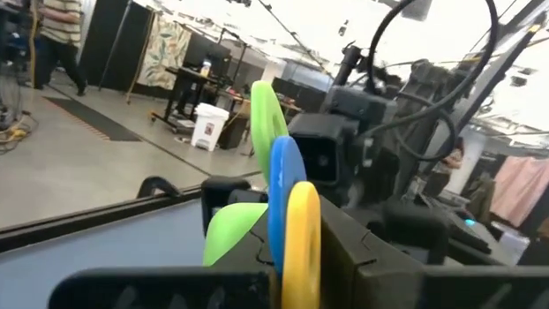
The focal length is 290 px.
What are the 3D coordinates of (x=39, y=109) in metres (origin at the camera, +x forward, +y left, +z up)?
(3.591, 2.981, 0.576)

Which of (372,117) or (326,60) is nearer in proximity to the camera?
(372,117)

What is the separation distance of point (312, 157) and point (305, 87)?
529.6 cm

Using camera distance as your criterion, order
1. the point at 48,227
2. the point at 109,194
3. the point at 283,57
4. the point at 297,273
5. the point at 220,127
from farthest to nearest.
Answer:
1. the point at 283,57
2. the point at 220,127
3. the point at 109,194
4. the point at 48,227
5. the point at 297,273

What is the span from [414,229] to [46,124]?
4.026 metres

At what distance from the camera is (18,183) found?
1998 millimetres

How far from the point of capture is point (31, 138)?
8.991 ft

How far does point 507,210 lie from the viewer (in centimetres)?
339.8

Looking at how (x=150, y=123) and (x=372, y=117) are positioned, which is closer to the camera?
(x=372, y=117)

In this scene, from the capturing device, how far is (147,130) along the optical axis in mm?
4450

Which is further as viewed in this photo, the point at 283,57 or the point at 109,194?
the point at 283,57

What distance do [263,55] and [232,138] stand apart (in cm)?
171.2

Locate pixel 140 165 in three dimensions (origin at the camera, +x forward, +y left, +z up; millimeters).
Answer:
(3088, 1450, -120)

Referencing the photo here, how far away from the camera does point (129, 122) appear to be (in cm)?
446.7

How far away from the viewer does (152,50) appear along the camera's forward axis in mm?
5674

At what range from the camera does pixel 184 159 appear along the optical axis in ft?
12.448

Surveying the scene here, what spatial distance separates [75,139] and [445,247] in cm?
372.7

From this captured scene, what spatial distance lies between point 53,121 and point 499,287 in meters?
4.292

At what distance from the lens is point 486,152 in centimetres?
390.8

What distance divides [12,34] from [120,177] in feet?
6.558

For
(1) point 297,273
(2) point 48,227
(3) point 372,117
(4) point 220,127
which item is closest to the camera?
(1) point 297,273

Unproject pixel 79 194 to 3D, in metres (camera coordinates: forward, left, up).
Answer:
(2.147, 1.477, -0.305)

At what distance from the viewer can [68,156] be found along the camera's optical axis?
2.664 meters
